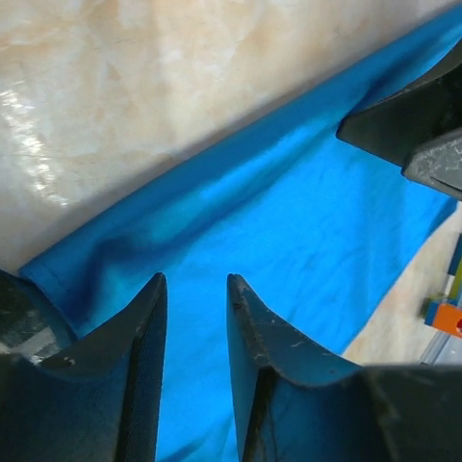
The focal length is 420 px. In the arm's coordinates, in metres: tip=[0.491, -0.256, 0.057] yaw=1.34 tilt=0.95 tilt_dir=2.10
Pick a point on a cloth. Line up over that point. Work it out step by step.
Cloth: pixel (285, 209)
Spot straight below the gripper: (147, 265)
Error right in the image ~ 0.101 m
Error up in the image ~ 0.006 m
Image right, in the arm's axes = (cos(yaw), sin(yaw)) = (cos(1.34), sin(1.34)) = (0.229, 0.973)
Image up, in the arm's axes = (-sin(yaw), cos(yaw)) = (-0.973, 0.229)
Move = error right * image right + error up * image up = 0.101 * (0.229, 0.973) + 0.006 * (-0.973, 0.229) = (0.017, 0.100) m
Target = tip + move = (0.491, -0.256) + (0.017, 0.100) = (0.508, -0.156) m
Length of the move = sqrt(0.017**2 + 0.100**2) = 0.101 m
Already lined up (within 0.02 m)? 0.101 >= 0.02, so no
